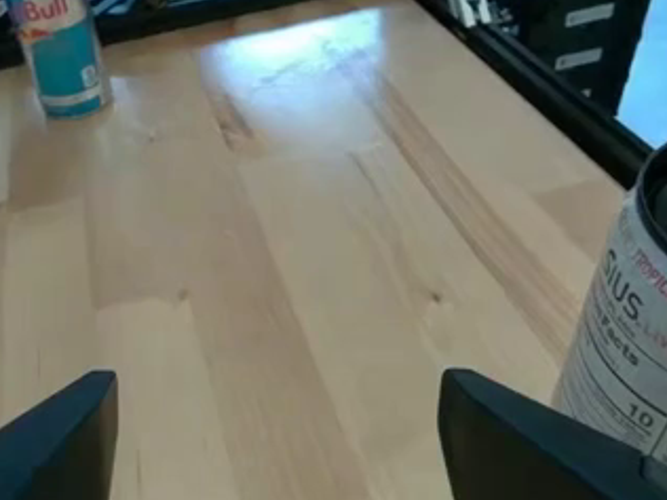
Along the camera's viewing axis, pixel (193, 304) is 12.8 inches out.
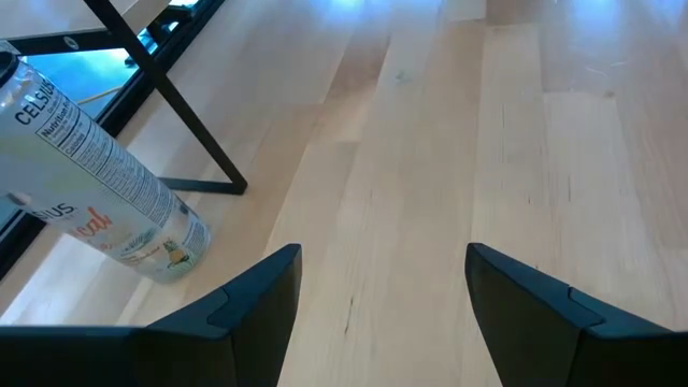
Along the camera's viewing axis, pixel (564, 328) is 2.5 inches out.
